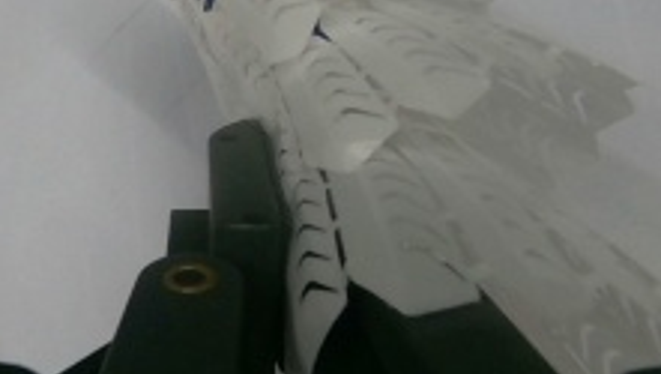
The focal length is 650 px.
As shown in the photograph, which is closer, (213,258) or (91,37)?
(213,258)

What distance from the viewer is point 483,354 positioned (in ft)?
0.215

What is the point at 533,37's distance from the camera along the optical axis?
16.5cm

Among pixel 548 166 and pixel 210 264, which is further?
pixel 548 166

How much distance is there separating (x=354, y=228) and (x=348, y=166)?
12 mm

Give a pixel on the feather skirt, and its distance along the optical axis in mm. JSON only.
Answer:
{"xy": [318, 252], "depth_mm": 81}

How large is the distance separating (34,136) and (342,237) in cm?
11.5

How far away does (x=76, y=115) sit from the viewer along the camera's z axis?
16.5 cm

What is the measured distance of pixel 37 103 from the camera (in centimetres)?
16.7

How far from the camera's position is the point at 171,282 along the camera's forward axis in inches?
2.80

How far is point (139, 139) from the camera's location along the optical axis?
0.162m

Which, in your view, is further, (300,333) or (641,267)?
(641,267)

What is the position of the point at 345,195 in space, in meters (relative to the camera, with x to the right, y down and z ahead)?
(0.002, 0.001, 0.088)

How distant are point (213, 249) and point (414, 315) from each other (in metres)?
0.025

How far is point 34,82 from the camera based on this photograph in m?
0.169

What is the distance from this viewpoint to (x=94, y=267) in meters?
0.149

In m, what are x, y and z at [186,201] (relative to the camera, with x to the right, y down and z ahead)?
(-0.035, 0.004, 0.155)

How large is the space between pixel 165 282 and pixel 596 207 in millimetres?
110
